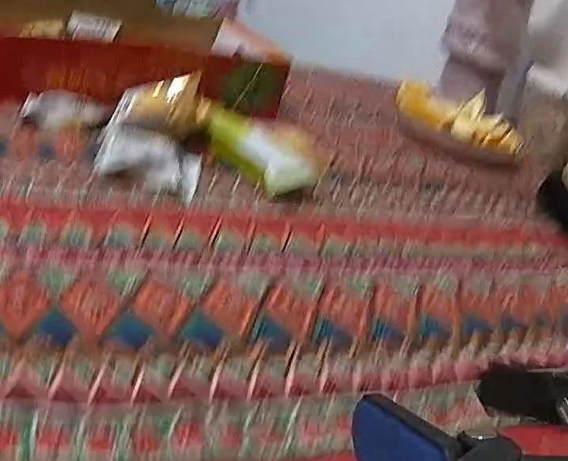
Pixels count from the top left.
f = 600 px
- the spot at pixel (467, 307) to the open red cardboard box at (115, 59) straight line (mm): 370
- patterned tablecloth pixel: (12, 281)
